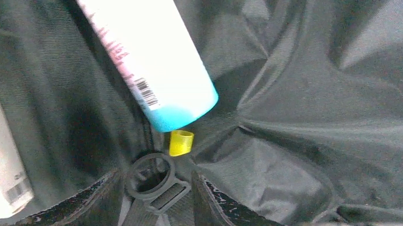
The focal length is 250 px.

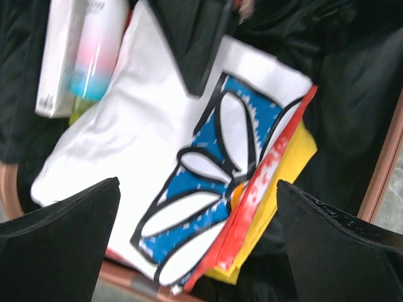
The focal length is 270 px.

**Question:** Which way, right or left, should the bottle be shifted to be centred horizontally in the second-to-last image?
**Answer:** right

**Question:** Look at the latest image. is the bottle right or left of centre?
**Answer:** left

